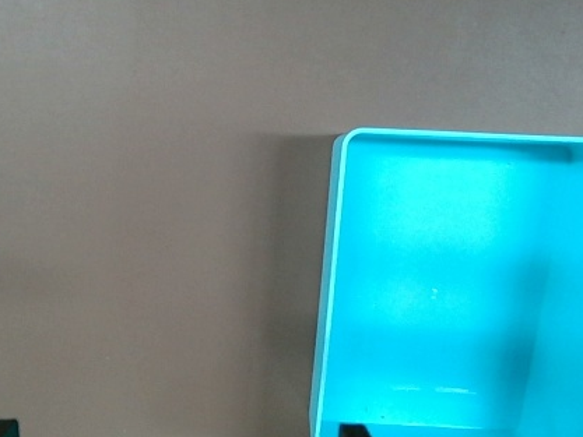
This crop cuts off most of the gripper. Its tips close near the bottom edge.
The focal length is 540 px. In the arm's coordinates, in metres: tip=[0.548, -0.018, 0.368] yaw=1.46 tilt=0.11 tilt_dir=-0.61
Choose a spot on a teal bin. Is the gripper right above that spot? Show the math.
Teal bin: pixel (483, 264)
Spot straight below the gripper: (225, 218)
Error right in the image ~ 0.248 m
Error up in the image ~ -0.048 m
Image right, in the arm's axes = (cos(yaw), sin(yaw)) = (cos(1.46), sin(1.46)) = (0.111, 0.994)
Image up, in the arm's axes = (-sin(yaw), cos(yaw)) = (-0.994, 0.111)
Move = error right * image right + error up * image up = 0.248 * (0.111, 0.994) + (-0.048) * (-0.994, 0.111) = (0.075, 0.241) m
New position = tip + move = (0.548, -0.018) + (0.075, 0.241) = (0.623, 0.223) m
Distance to move = sqrt(0.075**2 + 0.241**2) = 0.252 m
Lined up (within 0.02 m)? 0.252 >= 0.02, so no
